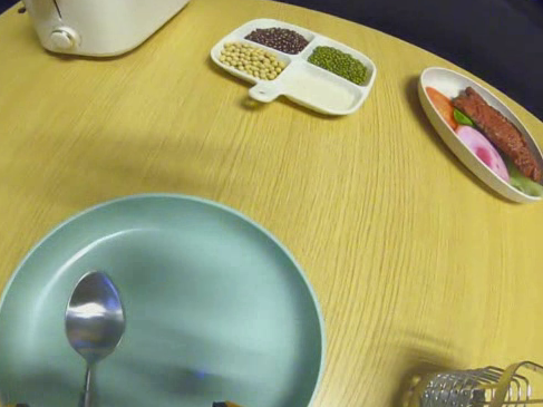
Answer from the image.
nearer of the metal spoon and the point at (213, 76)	the metal spoon
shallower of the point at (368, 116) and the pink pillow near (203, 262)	no pink pillow in view
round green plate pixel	(215, 302)
